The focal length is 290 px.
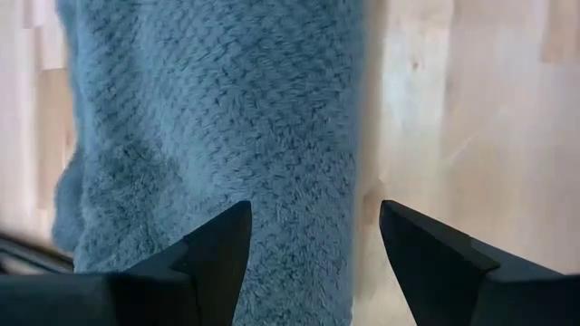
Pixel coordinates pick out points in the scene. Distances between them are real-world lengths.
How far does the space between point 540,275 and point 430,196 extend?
0.446 feet

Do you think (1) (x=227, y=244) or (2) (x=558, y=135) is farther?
(2) (x=558, y=135)

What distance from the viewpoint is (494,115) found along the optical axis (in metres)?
0.171

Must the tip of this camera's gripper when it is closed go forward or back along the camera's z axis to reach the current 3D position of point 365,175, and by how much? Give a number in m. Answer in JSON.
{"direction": "forward", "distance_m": 0.096}

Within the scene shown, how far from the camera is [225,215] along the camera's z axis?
0.090 metres

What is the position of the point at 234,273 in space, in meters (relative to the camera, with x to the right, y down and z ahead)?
(-0.017, 0.031, 0.084)

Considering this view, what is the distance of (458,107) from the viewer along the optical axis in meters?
0.179

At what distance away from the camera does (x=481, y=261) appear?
0.205 ft

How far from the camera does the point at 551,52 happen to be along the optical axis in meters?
0.158

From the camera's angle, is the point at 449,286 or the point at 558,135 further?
the point at 558,135

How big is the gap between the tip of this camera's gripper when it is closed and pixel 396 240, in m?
0.029

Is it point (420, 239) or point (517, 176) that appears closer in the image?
point (420, 239)

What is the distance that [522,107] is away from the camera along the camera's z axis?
16.5 cm

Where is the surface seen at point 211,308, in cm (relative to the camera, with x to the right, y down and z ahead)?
(-1.9, 3.3, 6.7)

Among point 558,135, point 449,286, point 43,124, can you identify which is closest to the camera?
point 449,286

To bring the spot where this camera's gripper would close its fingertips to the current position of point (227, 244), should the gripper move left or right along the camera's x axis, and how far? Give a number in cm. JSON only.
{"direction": "left", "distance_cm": 2.7}

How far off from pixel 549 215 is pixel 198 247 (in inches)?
7.48

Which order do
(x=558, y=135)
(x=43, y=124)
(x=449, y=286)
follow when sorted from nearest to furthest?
(x=449, y=286) < (x=558, y=135) < (x=43, y=124)

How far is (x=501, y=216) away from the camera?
0.564 ft

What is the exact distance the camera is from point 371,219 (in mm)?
205

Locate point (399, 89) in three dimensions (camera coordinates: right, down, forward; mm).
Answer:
(70, -51, 193)

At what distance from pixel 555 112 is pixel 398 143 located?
0.272 ft

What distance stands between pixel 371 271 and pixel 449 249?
0.496ft

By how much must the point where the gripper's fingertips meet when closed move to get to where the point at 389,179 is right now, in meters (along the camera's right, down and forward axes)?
(0.055, -0.010, 0.089)

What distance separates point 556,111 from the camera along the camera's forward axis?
0.158 metres

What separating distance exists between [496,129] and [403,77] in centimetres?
6.3
